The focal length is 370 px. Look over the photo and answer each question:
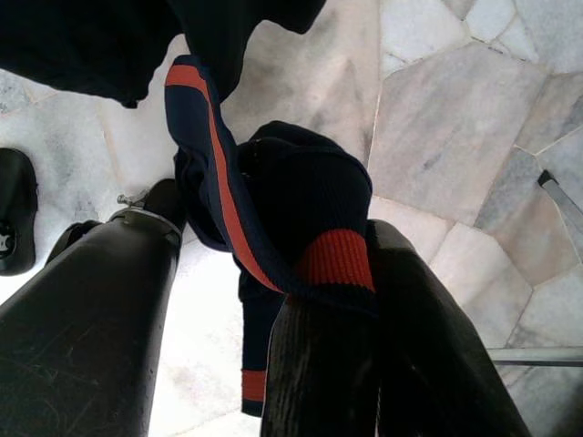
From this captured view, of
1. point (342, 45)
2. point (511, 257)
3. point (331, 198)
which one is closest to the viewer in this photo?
point (331, 198)

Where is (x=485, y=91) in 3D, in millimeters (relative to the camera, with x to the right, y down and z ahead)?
(360, -229, 681)

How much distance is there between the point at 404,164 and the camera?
2.208ft

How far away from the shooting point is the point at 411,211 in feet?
2.27

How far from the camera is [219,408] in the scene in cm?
68.4

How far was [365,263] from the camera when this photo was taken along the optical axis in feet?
0.21

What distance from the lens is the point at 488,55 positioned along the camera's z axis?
67.1 cm

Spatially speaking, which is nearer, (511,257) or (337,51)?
(337,51)

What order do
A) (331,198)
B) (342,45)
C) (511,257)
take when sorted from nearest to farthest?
1. (331,198)
2. (342,45)
3. (511,257)

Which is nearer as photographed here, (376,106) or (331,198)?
(331,198)

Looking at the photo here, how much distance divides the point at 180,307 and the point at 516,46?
2.519 feet

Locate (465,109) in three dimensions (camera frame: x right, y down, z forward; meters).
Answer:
(0.321, -0.195, 0.679)

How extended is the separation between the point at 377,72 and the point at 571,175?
0.46 m

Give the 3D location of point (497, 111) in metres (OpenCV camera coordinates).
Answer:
(0.388, -0.195, 0.692)

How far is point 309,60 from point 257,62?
3.40 inches

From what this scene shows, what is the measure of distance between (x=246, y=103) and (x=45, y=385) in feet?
1.81

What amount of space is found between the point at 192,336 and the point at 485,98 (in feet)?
2.25

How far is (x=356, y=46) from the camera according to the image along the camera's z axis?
2.042 ft

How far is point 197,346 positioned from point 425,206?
490 mm

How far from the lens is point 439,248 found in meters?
0.72

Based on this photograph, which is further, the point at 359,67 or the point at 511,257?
the point at 511,257

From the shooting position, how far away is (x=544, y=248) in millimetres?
757

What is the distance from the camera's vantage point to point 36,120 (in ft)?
1.83
